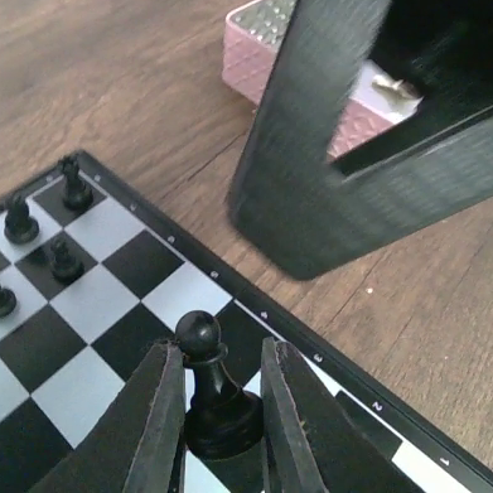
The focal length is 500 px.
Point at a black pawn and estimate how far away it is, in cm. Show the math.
Location: (212, 373)
Opposite edges: (212, 316), (228, 456)
Apparent size = √((228 − 212)² + (456 − 316)²) = 141 px
Real size ≈ 2.4 cm
Depth = focal length × real size ÷ apparent size = 500 × 2.4 ÷ 141 = 8.5 cm
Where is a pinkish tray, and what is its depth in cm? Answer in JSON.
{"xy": [249, 62], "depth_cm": 35.0}
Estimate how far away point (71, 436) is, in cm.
20.1
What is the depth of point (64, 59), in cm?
39.9
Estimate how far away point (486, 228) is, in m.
0.298
